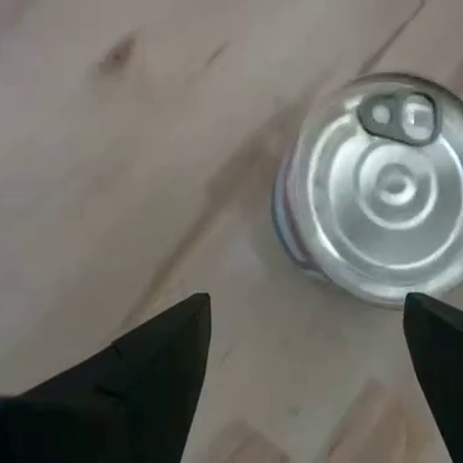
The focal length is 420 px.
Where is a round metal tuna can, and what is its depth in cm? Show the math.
Location: (389, 201)
Endpoints: (345, 288), (444, 89)
Size in pixels = sqrt((444 - 345)^2 + (288 - 89)^2) = 222 px
Real size ≈ 8.4 cm
Distance from the camera = focal length * real size / size in pixels = 420 * 8.4 / 222 = 15.9 cm
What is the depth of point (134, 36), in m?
0.17
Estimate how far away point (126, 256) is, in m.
0.17
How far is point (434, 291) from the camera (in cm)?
15.2
